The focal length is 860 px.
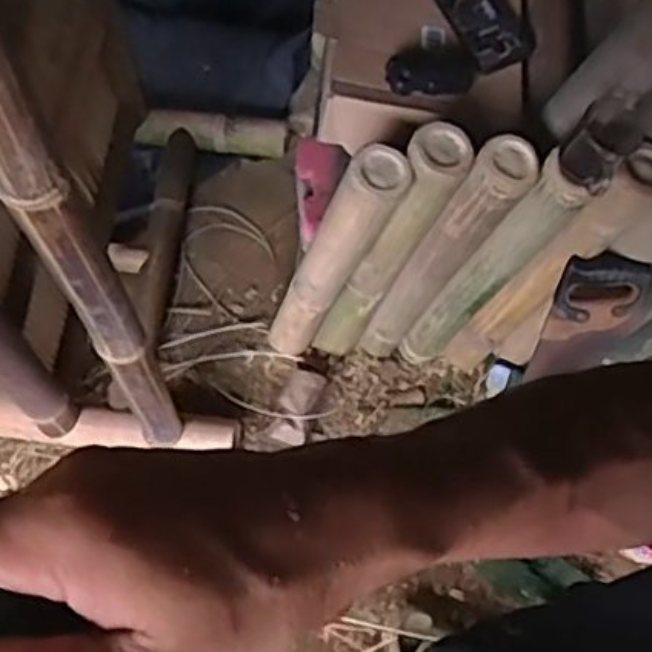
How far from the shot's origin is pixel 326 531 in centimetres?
23.5

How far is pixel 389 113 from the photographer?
1.076 metres

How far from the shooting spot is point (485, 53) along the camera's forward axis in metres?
1.132

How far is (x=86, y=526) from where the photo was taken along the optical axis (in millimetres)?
210

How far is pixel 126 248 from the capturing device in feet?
5.163

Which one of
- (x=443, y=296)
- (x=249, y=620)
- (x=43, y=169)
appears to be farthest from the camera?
(x=443, y=296)

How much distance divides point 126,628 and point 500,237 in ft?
3.126

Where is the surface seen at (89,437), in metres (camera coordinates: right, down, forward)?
(-0.384, 0.183, 1.407)

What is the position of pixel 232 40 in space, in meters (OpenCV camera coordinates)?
(-0.183, -0.566, 1.754)

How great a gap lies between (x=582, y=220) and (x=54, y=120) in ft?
2.726

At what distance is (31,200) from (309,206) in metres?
0.578

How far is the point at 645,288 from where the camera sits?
1125 millimetres

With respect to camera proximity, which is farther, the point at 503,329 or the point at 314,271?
the point at 503,329

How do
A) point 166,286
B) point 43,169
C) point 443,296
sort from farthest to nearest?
point 166,286
point 443,296
point 43,169

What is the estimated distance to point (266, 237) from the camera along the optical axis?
163.7 centimetres

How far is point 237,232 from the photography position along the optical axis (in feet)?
5.384

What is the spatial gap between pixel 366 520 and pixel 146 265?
1371 mm

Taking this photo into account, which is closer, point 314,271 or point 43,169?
point 43,169

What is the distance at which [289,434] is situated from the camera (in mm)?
1428

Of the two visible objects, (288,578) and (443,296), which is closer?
(288,578)

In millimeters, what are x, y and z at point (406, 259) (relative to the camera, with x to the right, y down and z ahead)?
(114, -93, 1202)

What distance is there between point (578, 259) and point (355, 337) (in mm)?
454

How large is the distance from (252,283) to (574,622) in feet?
4.068
